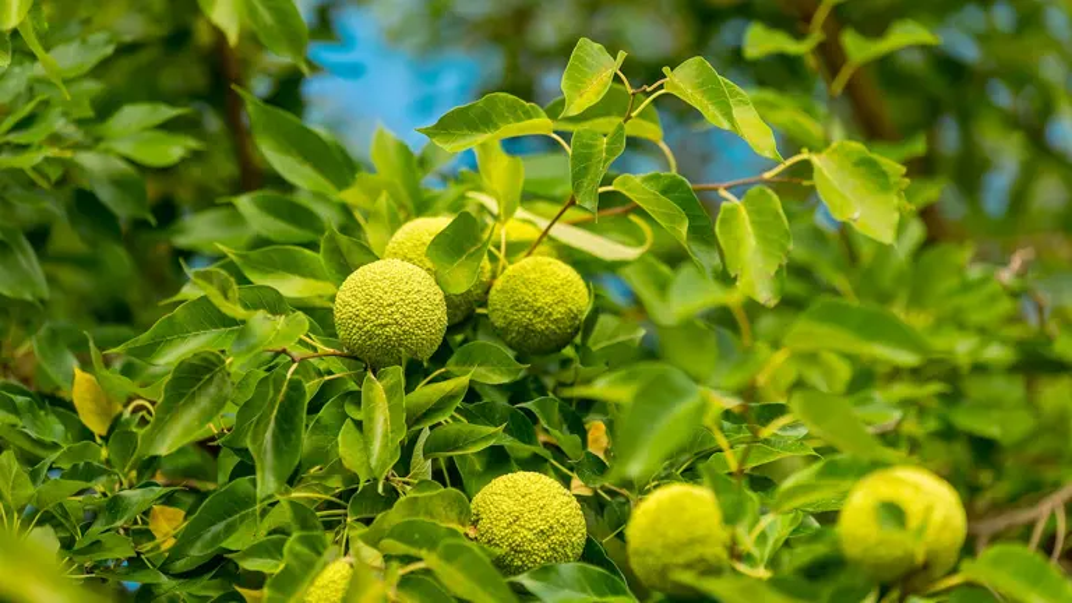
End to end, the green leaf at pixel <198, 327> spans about 0.15m.
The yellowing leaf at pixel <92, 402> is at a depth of 1.59m.
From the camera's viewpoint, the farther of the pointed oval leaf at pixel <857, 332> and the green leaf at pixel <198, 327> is the green leaf.
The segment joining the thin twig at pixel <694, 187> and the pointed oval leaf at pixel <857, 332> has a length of 0.41m.
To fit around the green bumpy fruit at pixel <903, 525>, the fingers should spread 0.09m.
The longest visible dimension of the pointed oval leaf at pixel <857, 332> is 0.10m.
